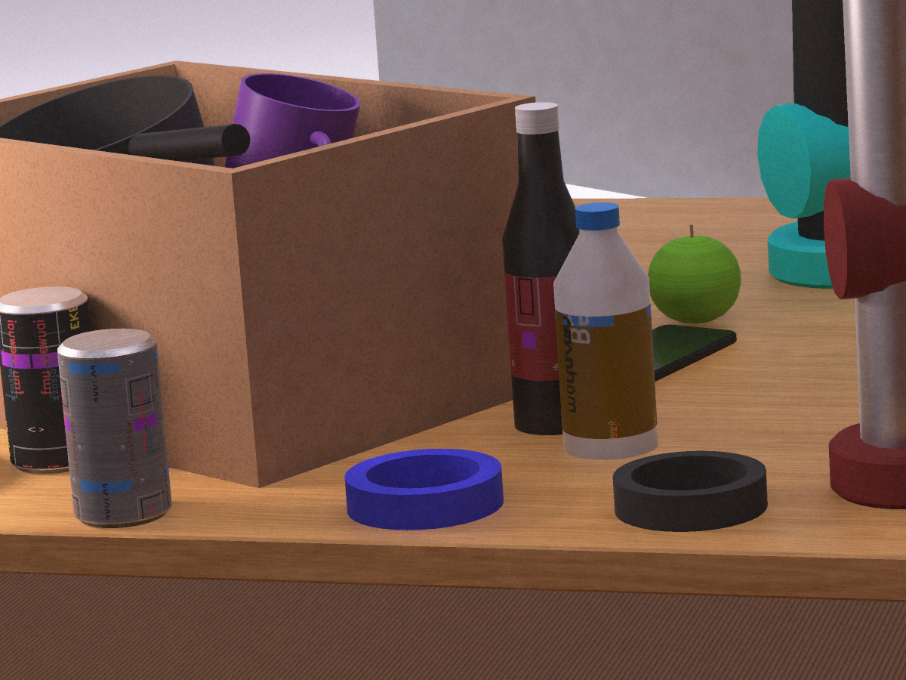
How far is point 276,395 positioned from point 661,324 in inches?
18.31

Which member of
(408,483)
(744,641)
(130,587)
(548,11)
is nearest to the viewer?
(408,483)

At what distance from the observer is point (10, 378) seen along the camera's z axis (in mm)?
2274

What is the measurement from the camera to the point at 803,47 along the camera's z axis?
2637 millimetres

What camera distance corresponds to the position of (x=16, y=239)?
234.5 centimetres

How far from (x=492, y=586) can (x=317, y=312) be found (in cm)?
27.2

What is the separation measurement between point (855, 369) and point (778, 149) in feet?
1.05

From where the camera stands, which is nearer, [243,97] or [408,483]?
[408,483]

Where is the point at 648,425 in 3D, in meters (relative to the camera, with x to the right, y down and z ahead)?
(0.135, 0.059, 2.231)

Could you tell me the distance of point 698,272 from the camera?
253.6 centimetres

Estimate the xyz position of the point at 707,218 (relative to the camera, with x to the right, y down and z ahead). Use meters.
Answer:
(0.232, -0.110, 2.946)

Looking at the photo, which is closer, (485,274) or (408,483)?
(408,483)

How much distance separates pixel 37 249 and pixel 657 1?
195.93 inches

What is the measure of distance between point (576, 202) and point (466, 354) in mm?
729

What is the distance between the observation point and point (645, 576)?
80.04 inches

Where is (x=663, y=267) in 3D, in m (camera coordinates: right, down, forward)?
(0.166, -0.057, 2.549)

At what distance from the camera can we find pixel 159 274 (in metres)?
2.24

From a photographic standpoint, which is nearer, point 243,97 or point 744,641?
point 243,97

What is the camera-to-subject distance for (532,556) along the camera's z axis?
2.05 metres

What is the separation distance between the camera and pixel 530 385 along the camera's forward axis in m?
2.29

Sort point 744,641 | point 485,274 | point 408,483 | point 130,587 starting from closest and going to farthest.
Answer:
point 408,483 → point 485,274 → point 744,641 → point 130,587

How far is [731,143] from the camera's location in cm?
710.9

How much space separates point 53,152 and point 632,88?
510.2cm
